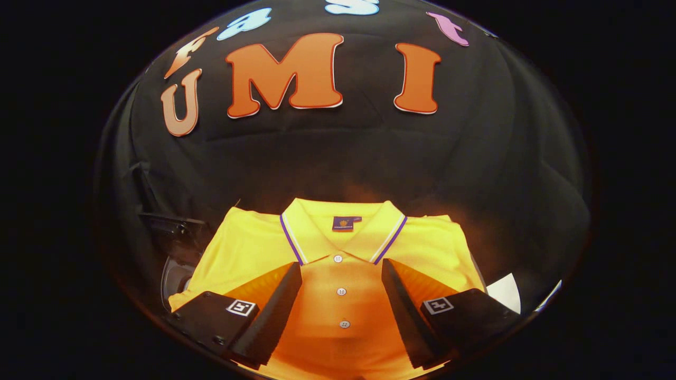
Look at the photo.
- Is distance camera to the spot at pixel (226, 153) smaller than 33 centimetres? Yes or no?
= No.
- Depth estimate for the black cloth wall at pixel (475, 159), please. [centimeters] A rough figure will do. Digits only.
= 55
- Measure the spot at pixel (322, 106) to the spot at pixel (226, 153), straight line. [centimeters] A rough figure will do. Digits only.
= 42
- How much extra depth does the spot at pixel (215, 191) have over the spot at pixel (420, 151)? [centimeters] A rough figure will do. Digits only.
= 10
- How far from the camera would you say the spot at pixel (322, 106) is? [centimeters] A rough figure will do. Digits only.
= 44
